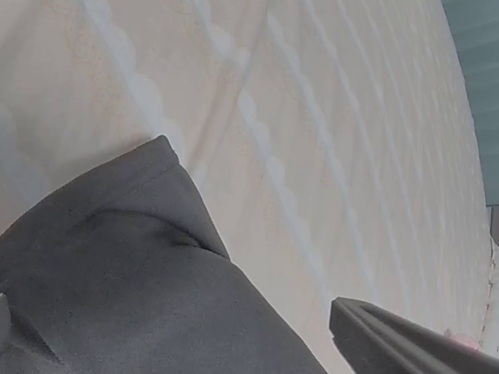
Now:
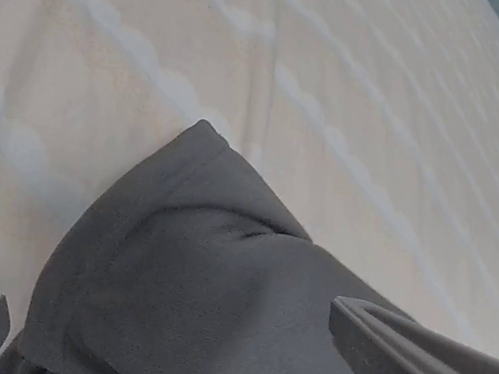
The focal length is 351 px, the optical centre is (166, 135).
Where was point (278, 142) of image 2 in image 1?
[223, 163]
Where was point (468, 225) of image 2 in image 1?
[376, 269]
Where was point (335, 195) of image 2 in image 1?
[262, 219]
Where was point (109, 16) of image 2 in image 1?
[101, 12]
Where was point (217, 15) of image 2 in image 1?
[201, 32]
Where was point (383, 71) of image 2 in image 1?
[337, 115]
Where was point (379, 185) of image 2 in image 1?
[304, 218]
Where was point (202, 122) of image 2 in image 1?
[162, 138]
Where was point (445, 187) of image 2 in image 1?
[364, 231]
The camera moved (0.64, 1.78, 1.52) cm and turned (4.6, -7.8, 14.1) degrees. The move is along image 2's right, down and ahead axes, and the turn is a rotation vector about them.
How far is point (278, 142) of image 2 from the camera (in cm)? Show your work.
Match in image 1: (223, 163)
Lens distortion: small
Without the rotation = (223, 163) rotated by (-4.6, 7.8, -14.1) degrees = (283, 171)
Shift in y = 171 - 142 = 29 px
Pixels from centre = 171 - 135 = 36 px
Depth = (focal length * move down - pixels from centre * move ahead) / shift = (351 * 1.78 - 36 * 1.52) / 29 = (624.78 - 54.72) / 29 = 570.06 / 29 = 19.7 cm
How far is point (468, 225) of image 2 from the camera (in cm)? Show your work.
Match in image 1: (376, 269)
Lens distortion: too large to triangulate
Estimated depth ≈ 28.1 cm
